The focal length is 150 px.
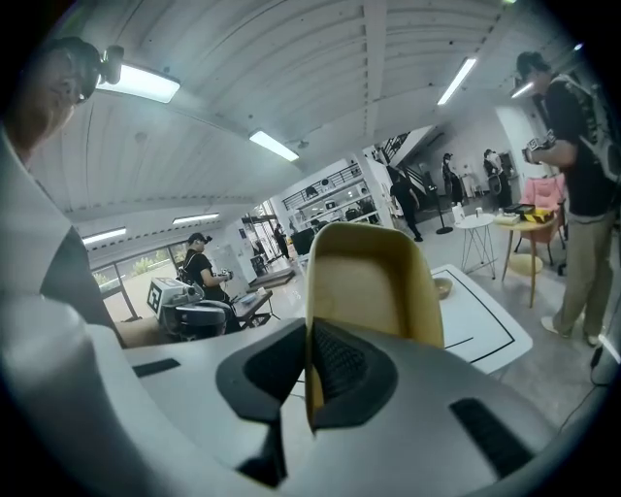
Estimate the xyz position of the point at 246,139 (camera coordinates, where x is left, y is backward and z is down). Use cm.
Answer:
(81.0, -158.0, -136.5)

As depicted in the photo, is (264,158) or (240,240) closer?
(264,158)

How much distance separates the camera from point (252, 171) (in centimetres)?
281.1

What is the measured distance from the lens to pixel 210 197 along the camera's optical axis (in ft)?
9.732

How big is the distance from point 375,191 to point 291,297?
3180mm

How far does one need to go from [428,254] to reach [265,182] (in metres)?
4.059

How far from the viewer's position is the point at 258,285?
4.710 meters

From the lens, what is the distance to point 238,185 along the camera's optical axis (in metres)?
3.134

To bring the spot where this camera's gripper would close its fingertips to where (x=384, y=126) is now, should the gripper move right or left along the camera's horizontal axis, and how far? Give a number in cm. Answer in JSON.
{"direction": "right", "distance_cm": 187.9}

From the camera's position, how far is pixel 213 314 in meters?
0.212

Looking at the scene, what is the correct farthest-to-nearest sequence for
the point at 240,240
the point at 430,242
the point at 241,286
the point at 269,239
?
1. the point at 269,239
2. the point at 240,240
3. the point at 241,286
4. the point at 430,242

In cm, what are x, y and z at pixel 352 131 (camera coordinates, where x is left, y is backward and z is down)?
(-98.6, -274.8, -254.1)

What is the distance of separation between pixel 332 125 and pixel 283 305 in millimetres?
3758

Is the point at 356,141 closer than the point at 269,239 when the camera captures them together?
Yes

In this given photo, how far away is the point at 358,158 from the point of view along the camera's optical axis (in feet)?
10.620

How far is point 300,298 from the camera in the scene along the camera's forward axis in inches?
117.37

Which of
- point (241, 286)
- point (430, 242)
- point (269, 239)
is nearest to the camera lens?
point (430, 242)

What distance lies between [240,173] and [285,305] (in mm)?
2913

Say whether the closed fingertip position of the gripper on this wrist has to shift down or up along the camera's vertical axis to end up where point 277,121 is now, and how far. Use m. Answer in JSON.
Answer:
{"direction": "up", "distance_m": 1.850}

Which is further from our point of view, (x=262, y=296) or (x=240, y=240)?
(x=240, y=240)

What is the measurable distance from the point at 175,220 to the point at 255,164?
200.5 centimetres

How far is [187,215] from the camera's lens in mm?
3067

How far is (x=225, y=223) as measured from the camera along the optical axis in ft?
16.359

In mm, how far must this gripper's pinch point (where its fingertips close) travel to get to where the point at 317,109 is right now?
2678

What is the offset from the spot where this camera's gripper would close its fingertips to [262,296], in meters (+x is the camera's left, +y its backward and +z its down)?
(0.618, -1.738, 0.655)

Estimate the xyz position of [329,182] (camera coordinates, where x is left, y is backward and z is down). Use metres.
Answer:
(-0.503, -3.432, -1.507)

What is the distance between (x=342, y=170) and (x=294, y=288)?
788.7 cm
